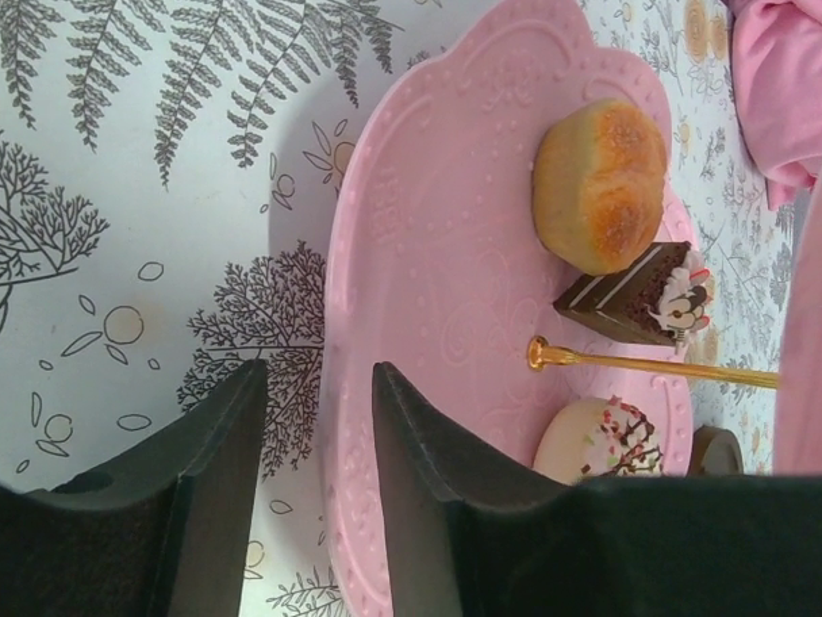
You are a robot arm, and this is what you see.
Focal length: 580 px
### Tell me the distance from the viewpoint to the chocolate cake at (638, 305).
Estimated at 21.8 centimetres.

